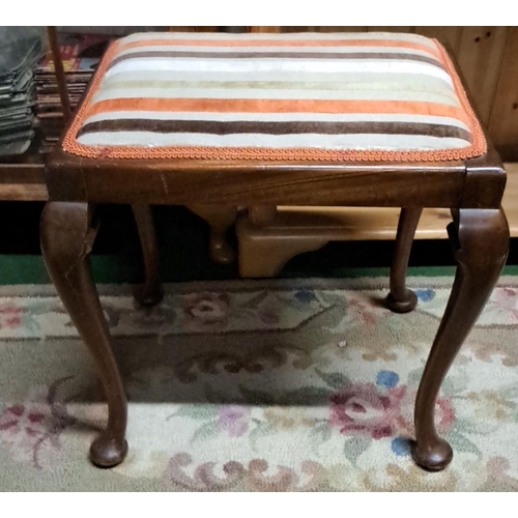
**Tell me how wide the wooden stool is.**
~0.502 metres

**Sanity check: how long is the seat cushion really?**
~0.438 metres

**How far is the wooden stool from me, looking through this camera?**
~1.135 metres

